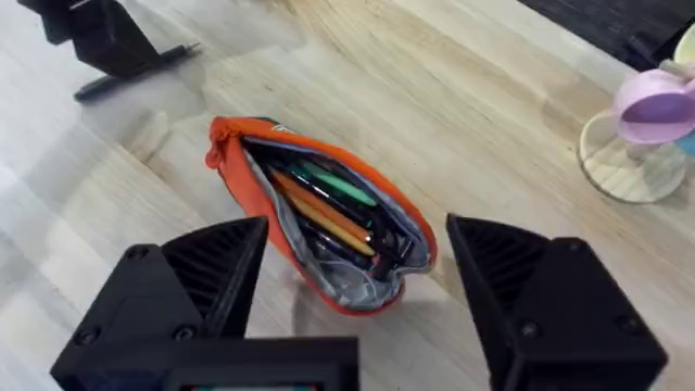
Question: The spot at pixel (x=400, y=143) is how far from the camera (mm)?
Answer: 408 mm

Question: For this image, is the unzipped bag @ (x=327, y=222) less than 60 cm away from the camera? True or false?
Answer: true

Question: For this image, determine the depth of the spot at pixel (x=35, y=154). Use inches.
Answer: 16 in

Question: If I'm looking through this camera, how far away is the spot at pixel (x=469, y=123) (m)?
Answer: 0.41 m

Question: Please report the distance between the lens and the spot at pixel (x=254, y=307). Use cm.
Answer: 37 cm

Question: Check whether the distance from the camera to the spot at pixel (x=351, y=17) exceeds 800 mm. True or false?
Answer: false

